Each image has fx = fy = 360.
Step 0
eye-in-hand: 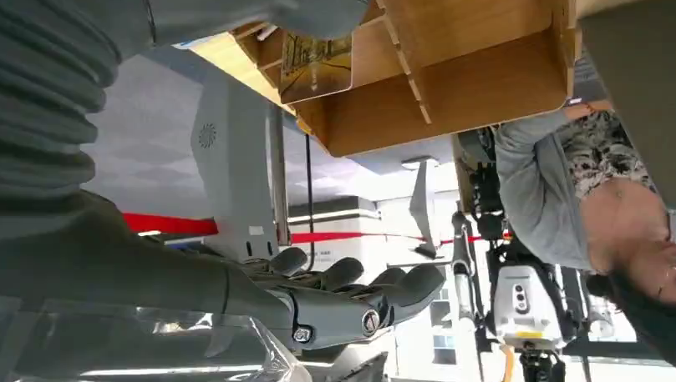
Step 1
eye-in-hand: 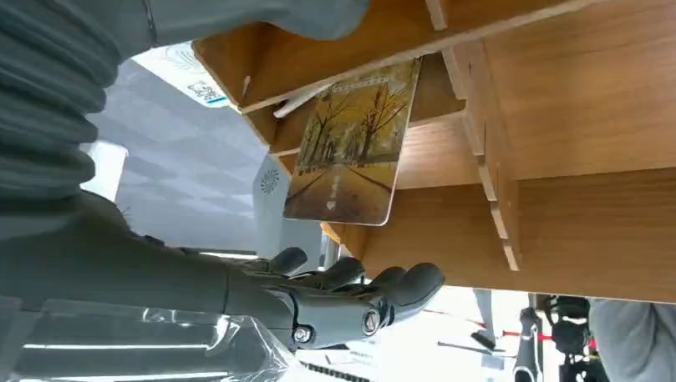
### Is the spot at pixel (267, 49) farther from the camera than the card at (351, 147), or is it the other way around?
the spot at pixel (267, 49)

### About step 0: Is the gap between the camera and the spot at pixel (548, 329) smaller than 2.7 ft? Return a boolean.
false

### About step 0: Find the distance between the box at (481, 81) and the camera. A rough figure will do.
1 ft

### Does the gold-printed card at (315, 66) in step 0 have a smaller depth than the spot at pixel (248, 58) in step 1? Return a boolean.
false

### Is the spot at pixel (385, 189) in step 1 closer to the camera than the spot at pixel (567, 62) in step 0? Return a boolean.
true

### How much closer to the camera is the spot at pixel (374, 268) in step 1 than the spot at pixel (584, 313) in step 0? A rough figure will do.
5 ft

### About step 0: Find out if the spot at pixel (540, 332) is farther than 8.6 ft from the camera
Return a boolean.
false

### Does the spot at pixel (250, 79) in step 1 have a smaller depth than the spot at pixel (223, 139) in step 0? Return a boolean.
true

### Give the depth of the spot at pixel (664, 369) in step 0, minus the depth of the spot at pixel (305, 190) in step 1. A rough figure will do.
15 ft

